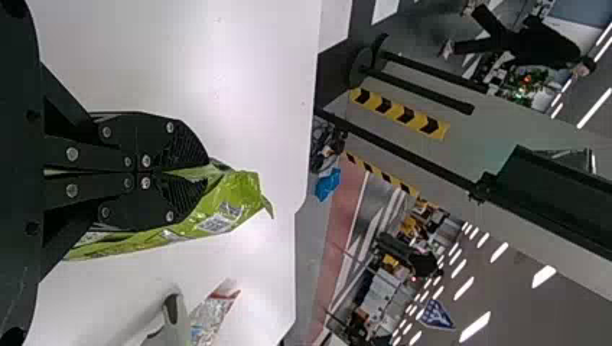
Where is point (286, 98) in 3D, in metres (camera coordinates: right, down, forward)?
(-0.032, -0.121, 0.518)

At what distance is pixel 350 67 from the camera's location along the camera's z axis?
2.324 metres

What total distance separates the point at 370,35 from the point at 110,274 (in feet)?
7.805

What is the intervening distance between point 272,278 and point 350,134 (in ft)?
6.374

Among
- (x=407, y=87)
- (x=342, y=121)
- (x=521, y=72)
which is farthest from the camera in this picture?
(x=521, y=72)

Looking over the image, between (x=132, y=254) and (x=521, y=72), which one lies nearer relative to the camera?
(x=132, y=254)

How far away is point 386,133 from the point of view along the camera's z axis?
2543 mm

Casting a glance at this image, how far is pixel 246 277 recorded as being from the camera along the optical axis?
34.20 inches

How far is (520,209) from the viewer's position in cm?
134.8

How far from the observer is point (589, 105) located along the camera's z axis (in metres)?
6.909

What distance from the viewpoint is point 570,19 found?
1100.1 cm

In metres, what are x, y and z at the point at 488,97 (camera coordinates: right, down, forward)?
(1.532, -0.625, 2.612)

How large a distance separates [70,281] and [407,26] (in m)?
3.122

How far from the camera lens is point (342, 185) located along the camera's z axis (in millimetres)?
3829

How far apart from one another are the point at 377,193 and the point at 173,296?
515.9 cm

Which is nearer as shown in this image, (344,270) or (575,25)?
(344,270)

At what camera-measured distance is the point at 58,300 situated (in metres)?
0.358
